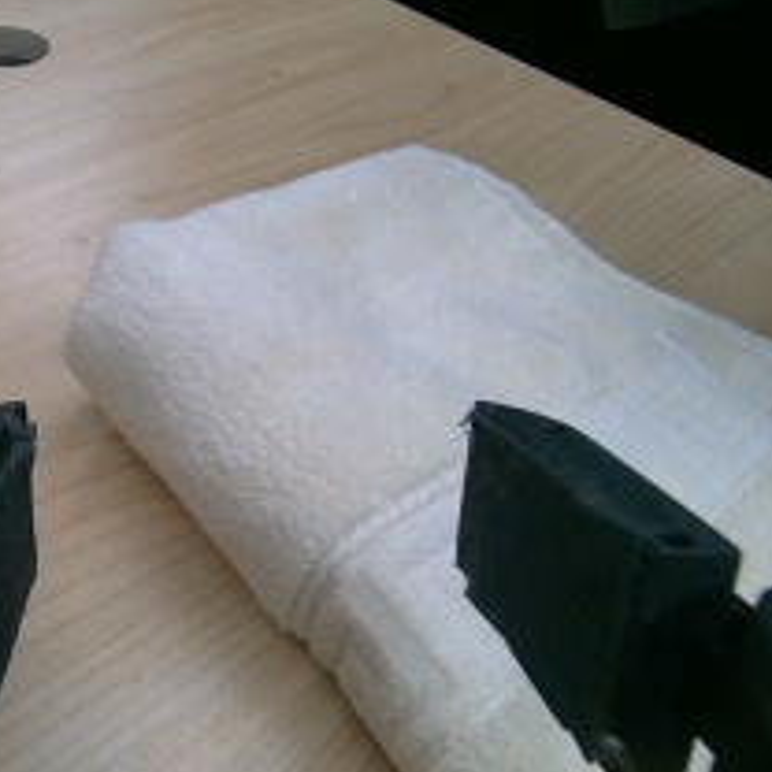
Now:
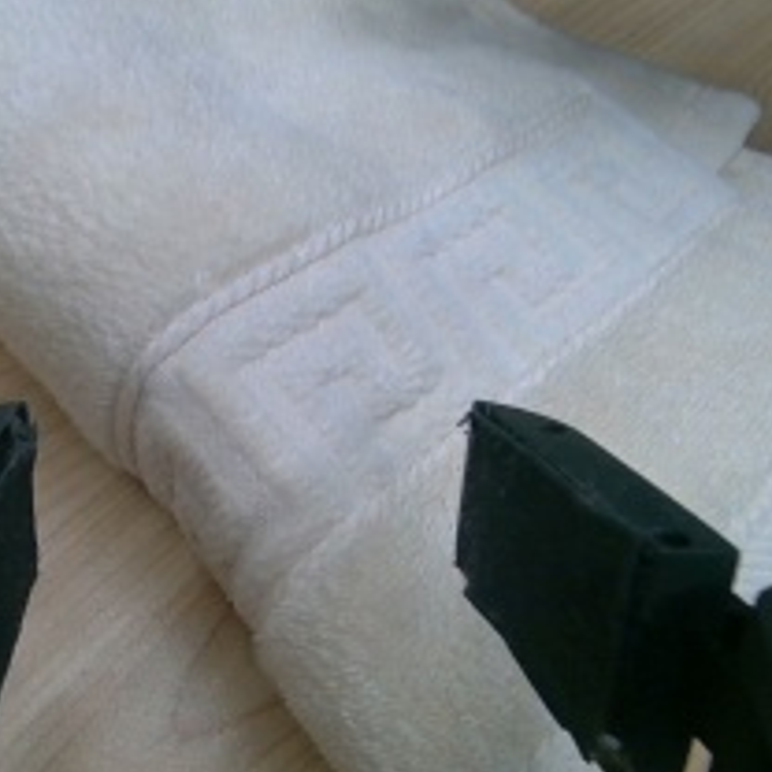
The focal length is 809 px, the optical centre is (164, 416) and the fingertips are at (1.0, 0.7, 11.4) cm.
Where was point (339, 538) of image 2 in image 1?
[489, 712]
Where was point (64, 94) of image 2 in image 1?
[267, 340]
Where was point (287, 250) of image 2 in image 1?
[440, 476]
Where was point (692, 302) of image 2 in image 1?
[755, 528]
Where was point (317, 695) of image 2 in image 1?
out of view
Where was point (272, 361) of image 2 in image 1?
[433, 566]
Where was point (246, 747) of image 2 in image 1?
out of view
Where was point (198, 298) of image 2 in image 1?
[375, 513]
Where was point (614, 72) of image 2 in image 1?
[681, 319]
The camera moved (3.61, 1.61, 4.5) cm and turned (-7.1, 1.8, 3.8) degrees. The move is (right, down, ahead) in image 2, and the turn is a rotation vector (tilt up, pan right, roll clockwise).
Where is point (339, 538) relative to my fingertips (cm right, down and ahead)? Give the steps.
Match in image 1: (489, 712)
Lens distortion: small
Corrected for the turn = (489, 712) rotated by (7.1, -1.8, -3.8) degrees = (464, 580)
Disparity in x = 464 - 339 = 125 px
Pixels from centre = 464 - 164 = 300 px
Depth = (focal length * move right - pixels from centre * move ahead) / disparity = (809 * 3.61 - 300 * 4.5) / 125 = (2920.49 - 1350) / 125 = 1570.49 / 125 = 12.6 cm
Right of the camera = (x - centre x) * depth / focal length = (339 - 164) * 12.6 / 809 = 2.7 cm
Down from the camera = (y - centre y) * depth / focal length = (538 - 416) * 12.6 / 809 = 1.9 cm
From the fingertips = (right, down, depth) - fingertips = (2.7, 1.9, 12.6) - (1.0, 0.7, 11.4) = (1.7, 1.2, 1.2) cm
Between the fingers? maybe
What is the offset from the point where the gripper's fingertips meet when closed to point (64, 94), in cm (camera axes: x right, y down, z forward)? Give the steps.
Match in image 1: (267, 340)
Lens distortion: small
Corrected for the turn = (267, 340) rotated by (7.1, -1.8, -3.8) degrees = (234, 232)
Disparity in x = 234 - 64 = 170 px
Pixels from centre = 234 - 164 = 70 px
Depth = (focal length * move right - pixels from centre * move ahead) / disparity = (809 * 3.61 - 70 * 4.5) / 170 = (2920.49 - 315) / 170 = 2605.49 / 170 = 15.3 cm
Right of the camera = (x - centre x) * depth / focal length = (64 - 164) * 15.3 / 809 = -1.9 cm
Down from the camera = (y - centre y) * depth / focal length = (94 - 416) * 15.3 / 809 = -6.1 cm
From the fingertips = (right, down, depth) - fingertips = (-1.9, -6.1, 15.3) - (1.0, 0.7, 11.4) = (-2.9, -6.8, 3.9) cm
Between the fingers? no
